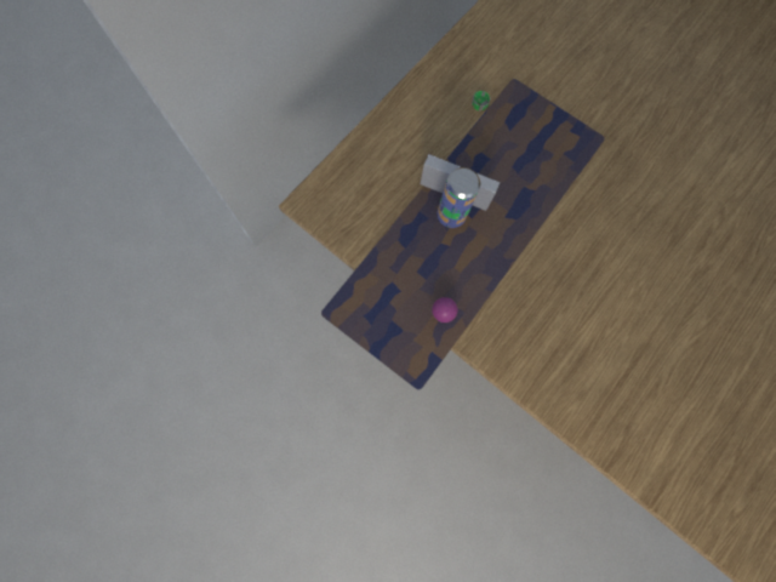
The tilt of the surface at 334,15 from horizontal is 90 deg.
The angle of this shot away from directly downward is 14 deg.
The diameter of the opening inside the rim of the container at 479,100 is 3.1 centimeters.
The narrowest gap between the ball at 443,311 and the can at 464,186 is 13.5 centimeters.
